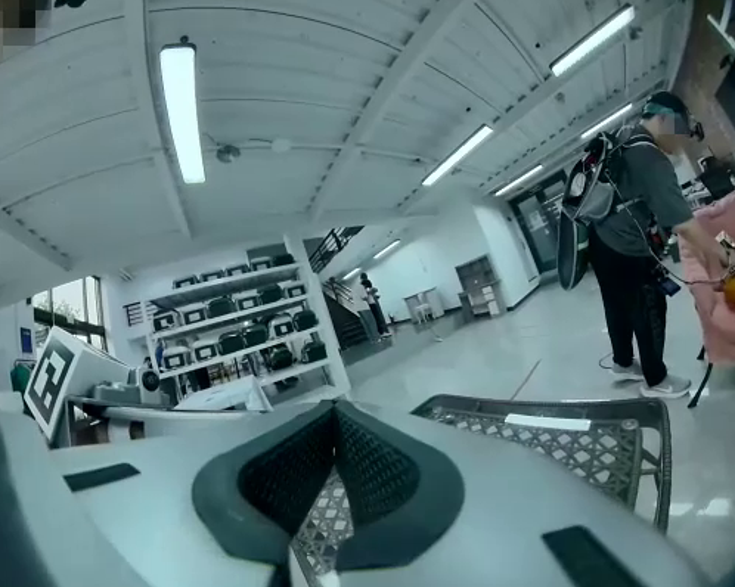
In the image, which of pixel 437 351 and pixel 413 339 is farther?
pixel 413 339

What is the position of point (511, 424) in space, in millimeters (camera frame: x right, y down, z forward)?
(350, 306, 450)

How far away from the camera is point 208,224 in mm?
2689

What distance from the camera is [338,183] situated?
9.275 feet

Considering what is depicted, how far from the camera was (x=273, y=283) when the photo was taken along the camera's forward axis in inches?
119.69

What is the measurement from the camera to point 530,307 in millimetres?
3971

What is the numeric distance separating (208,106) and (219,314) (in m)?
2.121

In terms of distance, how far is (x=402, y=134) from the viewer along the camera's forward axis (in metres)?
2.538

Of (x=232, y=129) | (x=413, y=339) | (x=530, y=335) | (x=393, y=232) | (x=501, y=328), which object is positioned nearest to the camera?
(x=232, y=129)

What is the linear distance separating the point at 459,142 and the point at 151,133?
385.1 centimetres

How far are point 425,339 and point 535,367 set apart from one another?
2540 millimetres

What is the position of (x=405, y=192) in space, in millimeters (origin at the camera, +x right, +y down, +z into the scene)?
(764, -1951, 4117)

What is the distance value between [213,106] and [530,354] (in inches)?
152.50

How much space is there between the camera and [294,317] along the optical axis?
2.742m

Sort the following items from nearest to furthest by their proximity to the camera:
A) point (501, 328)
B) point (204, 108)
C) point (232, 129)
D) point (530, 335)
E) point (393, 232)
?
point (204, 108) → point (232, 129) → point (530, 335) → point (501, 328) → point (393, 232)

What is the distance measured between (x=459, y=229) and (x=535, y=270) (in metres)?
2.712

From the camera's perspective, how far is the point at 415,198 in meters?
4.280

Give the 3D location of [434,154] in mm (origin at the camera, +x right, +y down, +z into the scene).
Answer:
(1114, -2185, 3169)

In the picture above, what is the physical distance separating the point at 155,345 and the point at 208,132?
2315 mm

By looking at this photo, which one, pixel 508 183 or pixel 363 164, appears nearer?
pixel 363 164

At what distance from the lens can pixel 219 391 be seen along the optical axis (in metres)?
1.454

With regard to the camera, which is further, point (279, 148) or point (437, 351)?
point (437, 351)

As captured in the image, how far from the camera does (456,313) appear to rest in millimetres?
5041
